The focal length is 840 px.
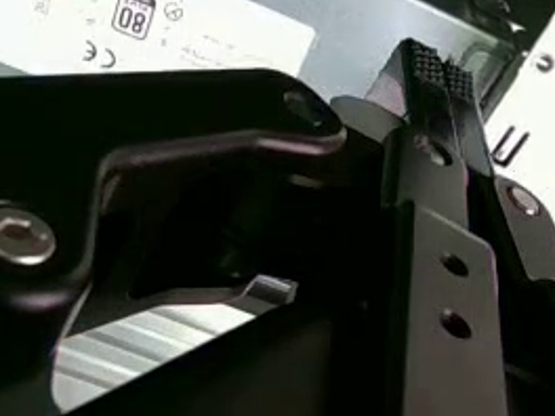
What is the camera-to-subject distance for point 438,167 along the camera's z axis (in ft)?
0.408

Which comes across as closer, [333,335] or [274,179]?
[333,335]

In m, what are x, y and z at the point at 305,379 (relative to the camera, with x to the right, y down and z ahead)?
(0.003, 0.017, 0.083)

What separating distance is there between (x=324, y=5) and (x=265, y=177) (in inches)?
3.94

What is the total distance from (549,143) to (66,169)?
0.141 m

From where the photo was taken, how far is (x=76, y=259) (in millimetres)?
79

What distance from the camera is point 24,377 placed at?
80 mm

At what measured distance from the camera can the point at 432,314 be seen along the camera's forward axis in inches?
3.41

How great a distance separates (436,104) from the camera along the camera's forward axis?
5.90 inches

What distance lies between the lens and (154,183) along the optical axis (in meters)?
0.100

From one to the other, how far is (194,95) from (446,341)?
0.048 metres

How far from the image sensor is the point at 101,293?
101 mm

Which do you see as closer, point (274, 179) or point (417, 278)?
point (417, 278)

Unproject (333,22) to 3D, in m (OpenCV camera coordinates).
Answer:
(0.014, -0.045, 0.204)

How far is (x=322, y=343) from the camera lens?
8.9 cm

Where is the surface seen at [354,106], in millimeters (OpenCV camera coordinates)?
(13, -17, 141)

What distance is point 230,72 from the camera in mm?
120

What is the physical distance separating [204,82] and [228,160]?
1.3 centimetres
